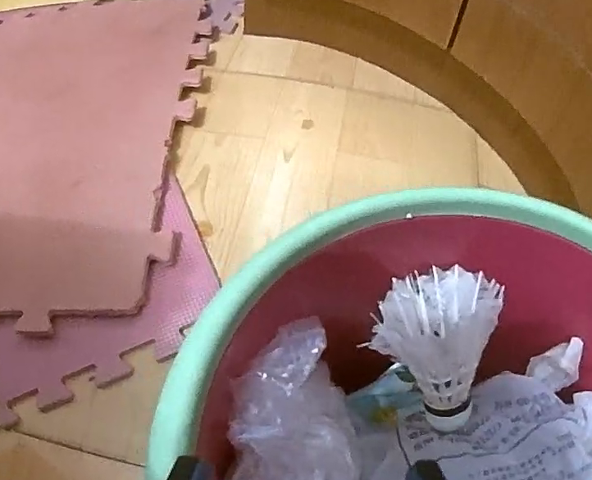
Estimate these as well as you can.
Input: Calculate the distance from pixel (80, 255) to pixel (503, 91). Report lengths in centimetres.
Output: roughly 46.6 cm
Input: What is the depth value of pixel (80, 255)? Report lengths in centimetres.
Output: roughly 46.0 cm
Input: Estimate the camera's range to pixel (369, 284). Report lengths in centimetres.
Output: roughly 23.8 cm
